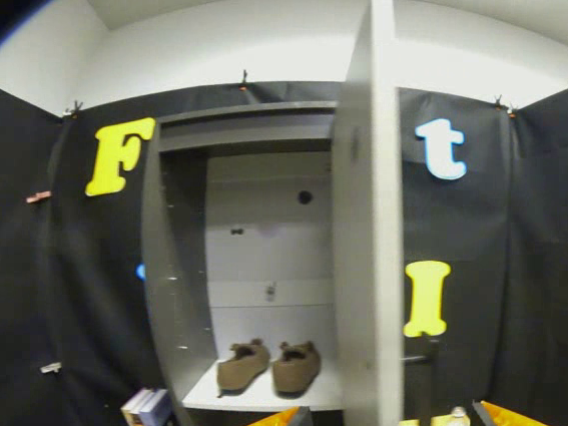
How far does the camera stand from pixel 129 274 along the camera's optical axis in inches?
37.10

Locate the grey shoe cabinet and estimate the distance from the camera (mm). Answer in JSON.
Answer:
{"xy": [183, 283], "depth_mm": 680}

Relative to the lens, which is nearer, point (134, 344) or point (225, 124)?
point (225, 124)

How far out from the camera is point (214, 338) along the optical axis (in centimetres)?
80.6

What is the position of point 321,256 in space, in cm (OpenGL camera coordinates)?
(9.1, -12.2, -80.5)

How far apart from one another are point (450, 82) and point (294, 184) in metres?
0.886

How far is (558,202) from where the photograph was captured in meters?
0.805

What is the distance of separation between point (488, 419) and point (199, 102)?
1.150 meters

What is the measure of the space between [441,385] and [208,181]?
3.733 ft

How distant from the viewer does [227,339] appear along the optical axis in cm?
80.2

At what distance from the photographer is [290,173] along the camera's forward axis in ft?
2.773

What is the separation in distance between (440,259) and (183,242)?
2.713 feet

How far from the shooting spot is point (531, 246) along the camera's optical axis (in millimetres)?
910

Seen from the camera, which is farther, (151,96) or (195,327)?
(151,96)

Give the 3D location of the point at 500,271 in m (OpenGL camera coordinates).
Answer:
(0.796, -0.228, -1.009)

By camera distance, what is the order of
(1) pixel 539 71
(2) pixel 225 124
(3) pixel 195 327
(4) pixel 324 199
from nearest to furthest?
(2) pixel 225 124 < (3) pixel 195 327 < (4) pixel 324 199 < (1) pixel 539 71

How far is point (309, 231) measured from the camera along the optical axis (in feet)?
2.685

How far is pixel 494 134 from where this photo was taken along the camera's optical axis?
1088 mm
